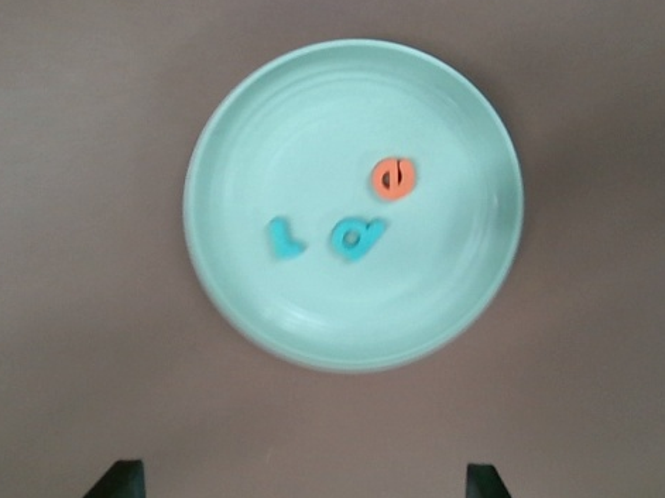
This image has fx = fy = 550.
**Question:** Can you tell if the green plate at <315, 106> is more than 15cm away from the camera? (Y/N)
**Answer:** Y

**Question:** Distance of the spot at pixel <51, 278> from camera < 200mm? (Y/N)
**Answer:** N

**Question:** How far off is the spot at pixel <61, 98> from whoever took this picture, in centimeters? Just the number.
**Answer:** 32.9

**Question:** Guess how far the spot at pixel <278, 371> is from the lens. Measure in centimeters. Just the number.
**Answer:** 38.5

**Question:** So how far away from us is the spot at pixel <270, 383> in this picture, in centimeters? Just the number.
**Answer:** 38.8

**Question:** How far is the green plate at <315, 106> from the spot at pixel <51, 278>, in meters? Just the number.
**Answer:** 0.206

